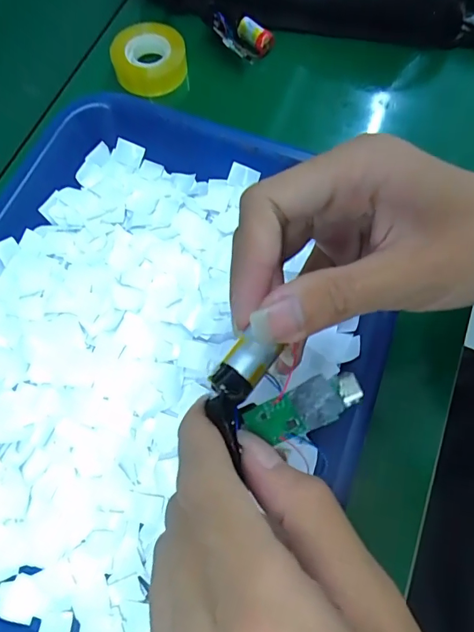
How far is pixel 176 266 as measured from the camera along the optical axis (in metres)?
0.257

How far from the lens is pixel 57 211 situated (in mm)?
282

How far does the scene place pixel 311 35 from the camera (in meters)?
0.367

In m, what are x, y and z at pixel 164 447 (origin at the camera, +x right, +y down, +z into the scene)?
(-0.040, 0.072, 0.235)

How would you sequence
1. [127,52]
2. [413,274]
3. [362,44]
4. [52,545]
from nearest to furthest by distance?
[413,274]
[52,545]
[127,52]
[362,44]

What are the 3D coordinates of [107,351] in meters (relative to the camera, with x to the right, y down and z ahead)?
(-0.073, 0.020, 0.240)

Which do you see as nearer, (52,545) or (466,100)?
(52,545)

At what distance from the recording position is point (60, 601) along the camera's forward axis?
0.710 ft

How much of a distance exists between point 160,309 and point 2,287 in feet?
0.316

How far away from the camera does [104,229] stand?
0.908 ft

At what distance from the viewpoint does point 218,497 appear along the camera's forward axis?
116mm

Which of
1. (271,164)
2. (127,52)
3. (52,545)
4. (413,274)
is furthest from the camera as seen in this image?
(127,52)

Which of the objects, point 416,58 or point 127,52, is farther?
point 416,58

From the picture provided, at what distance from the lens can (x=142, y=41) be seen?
1.120 feet

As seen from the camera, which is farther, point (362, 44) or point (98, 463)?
point (362, 44)

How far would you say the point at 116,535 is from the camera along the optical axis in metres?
0.227

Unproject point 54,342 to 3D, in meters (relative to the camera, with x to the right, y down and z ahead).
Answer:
(-0.103, 0.015, 0.242)

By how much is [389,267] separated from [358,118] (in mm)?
236

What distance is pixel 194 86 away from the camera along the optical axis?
1.195 feet

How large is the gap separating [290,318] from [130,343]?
127 mm

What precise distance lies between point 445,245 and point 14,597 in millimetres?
260

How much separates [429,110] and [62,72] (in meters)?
0.324

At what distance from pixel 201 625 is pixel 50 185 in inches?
10.59
